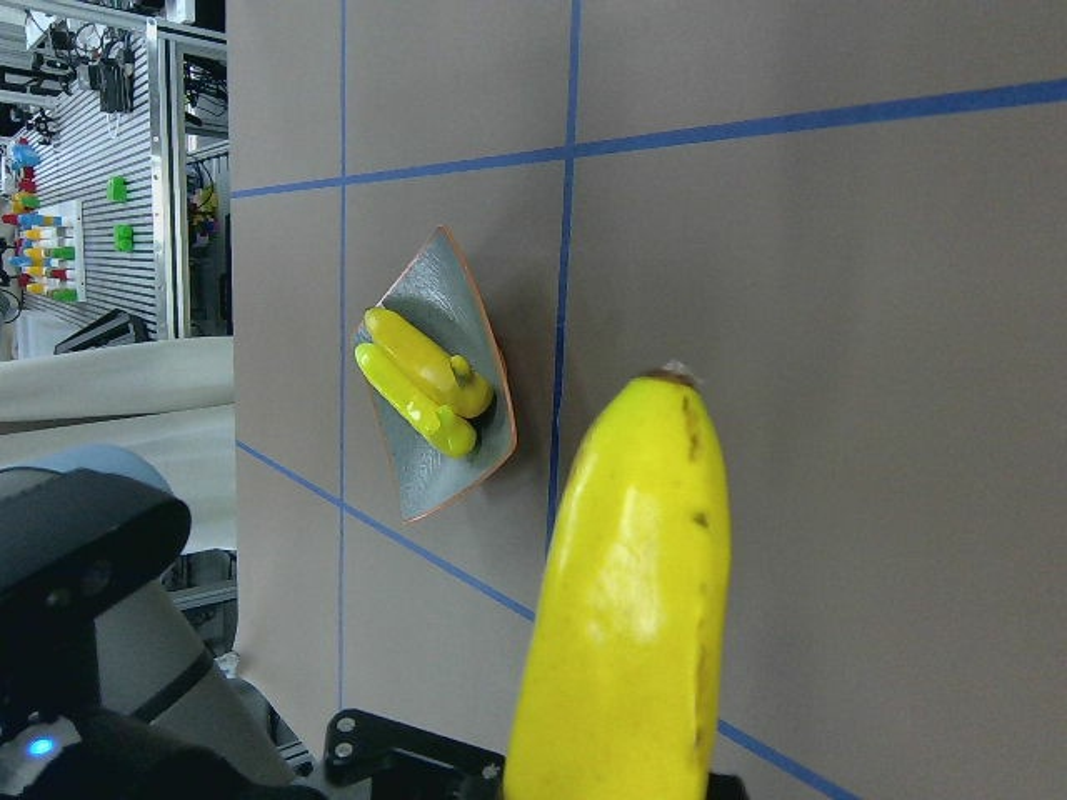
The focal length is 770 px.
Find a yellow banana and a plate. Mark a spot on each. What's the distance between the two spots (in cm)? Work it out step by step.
Yellow banana: at (450, 382), depth ≈ 63.6 cm
Plate: at (435, 295), depth ≈ 69.0 cm
Offset in the image plane ≈ 8.1 cm
Depth offset = 69.0 − 63.6 = 5.4 cm
Distance = √(offset in the image plane² + depth offset²) = √(8.1² + 5.4²) = 9.7 cm
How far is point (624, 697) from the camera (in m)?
0.143
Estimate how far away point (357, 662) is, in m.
0.985
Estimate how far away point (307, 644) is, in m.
1.110
